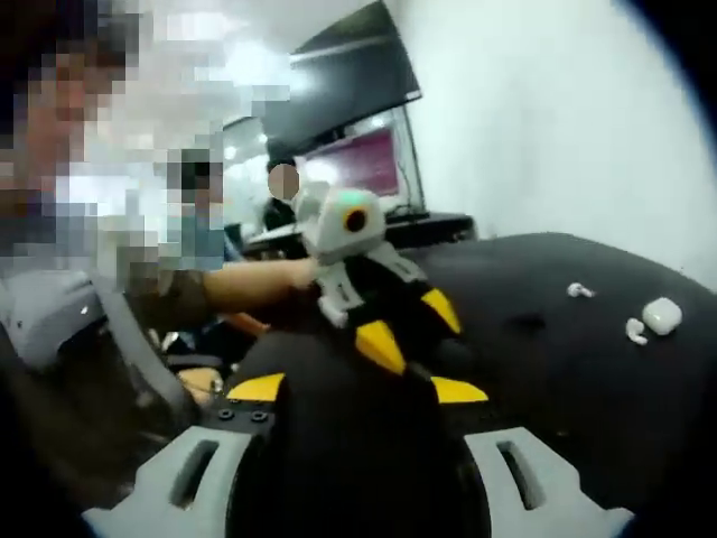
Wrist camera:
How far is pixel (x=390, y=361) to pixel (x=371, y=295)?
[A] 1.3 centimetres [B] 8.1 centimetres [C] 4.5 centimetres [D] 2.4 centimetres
B
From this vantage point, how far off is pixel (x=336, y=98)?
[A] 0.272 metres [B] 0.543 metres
B
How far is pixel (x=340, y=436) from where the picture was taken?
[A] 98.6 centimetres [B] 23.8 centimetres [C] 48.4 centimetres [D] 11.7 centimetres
D
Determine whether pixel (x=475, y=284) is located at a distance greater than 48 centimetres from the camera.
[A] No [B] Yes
A
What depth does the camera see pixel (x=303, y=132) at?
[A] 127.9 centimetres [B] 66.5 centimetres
B
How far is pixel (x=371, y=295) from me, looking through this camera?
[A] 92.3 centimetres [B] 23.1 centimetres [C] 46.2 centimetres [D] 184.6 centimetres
B
